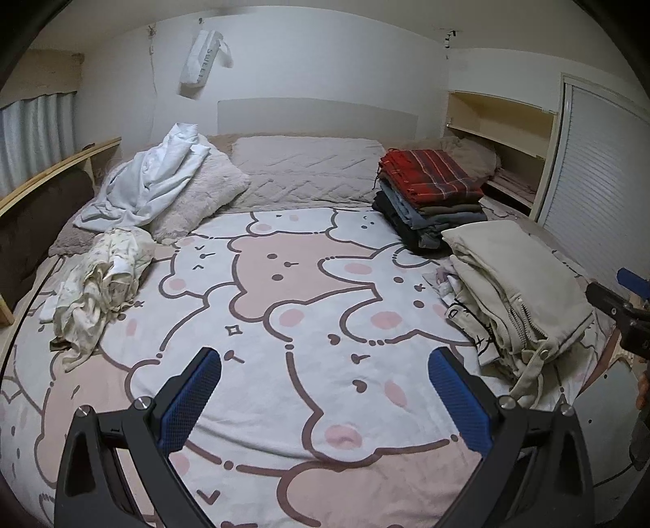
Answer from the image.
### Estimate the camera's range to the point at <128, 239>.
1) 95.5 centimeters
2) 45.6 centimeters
2

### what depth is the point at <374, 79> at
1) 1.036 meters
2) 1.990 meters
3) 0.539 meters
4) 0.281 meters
1

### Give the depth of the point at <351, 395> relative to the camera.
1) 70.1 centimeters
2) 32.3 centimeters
2

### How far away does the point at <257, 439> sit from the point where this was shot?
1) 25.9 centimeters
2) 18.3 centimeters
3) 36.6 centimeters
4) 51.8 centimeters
1

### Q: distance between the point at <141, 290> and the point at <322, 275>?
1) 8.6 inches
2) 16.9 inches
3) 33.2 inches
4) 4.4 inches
2

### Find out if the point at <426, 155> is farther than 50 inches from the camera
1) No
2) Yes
1

